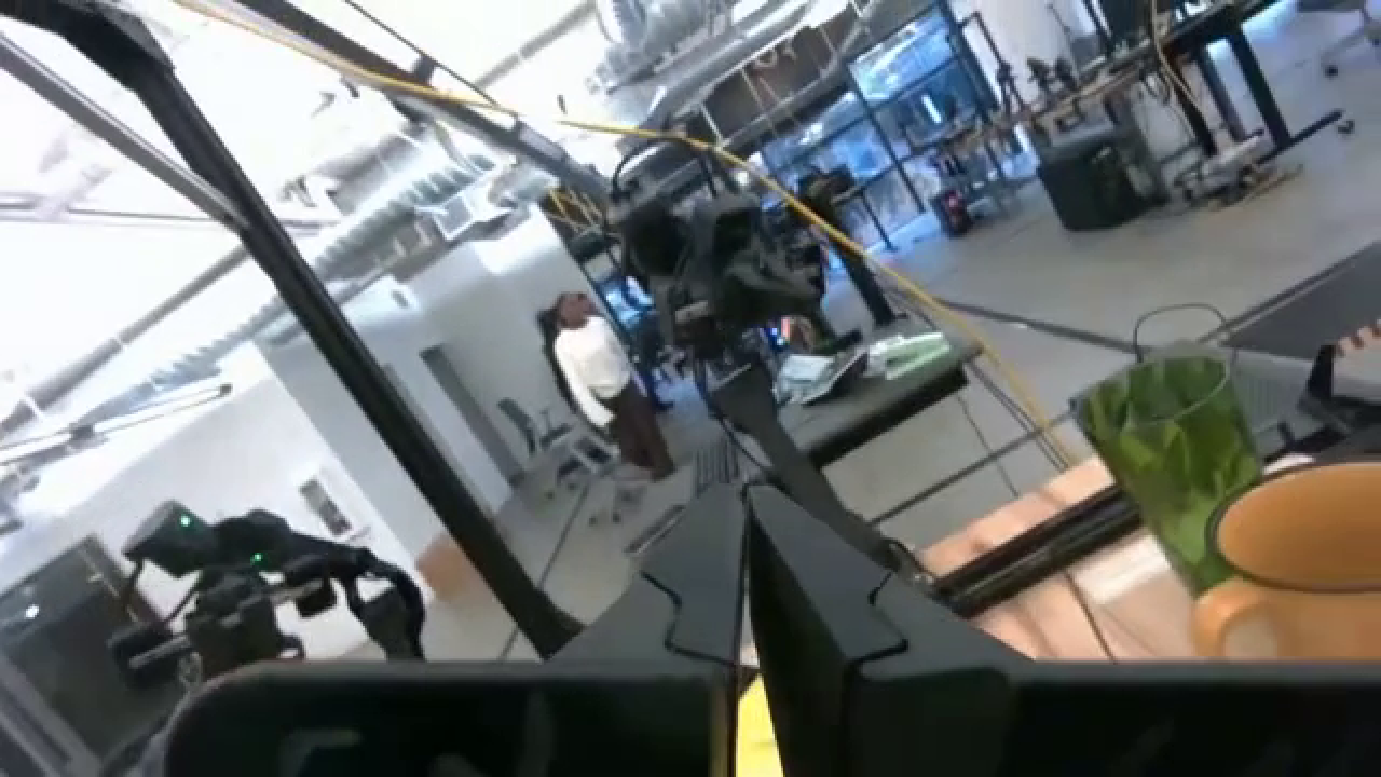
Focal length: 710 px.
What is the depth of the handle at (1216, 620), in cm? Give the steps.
Real size ≈ 4.4 cm
Endpoints: (1195, 648), (1246, 583)
Size in the image = sqrt((1246 - 1195)^2 + (648 - 583)^2) = 83 px
Depth = focal length * real size / size in the image = 710 * 4.4 / 83 = 37.6 cm
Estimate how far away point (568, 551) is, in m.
4.773
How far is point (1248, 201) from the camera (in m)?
3.531
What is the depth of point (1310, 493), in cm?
39.4
